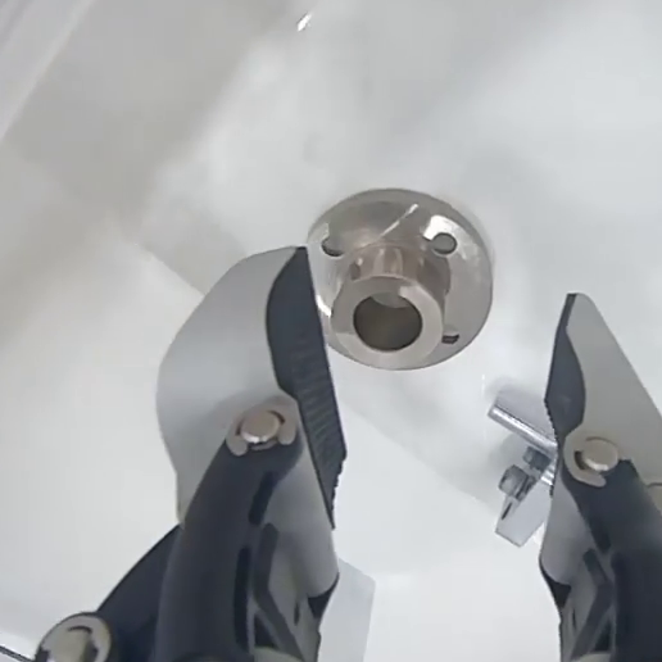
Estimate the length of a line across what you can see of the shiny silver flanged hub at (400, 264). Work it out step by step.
Physical span: about 4.9 cm
Endpoints: (385, 189), (421, 367)
Span in the image = sqrt((421 - 385)^2 + (367 - 189)^2) = 182 px
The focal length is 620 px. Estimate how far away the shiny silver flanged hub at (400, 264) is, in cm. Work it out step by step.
Distance = focal length * physical span / span in the image = 620 * 4.9 / 182 = 16.7 cm
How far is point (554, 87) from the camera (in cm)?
14.7
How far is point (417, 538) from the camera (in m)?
0.244
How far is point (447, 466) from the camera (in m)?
0.221
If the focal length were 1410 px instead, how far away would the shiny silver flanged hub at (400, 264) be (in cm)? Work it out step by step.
Distance = focal length * physical span / span in the image = 1410 * 4.9 / 182 = 38.0 cm
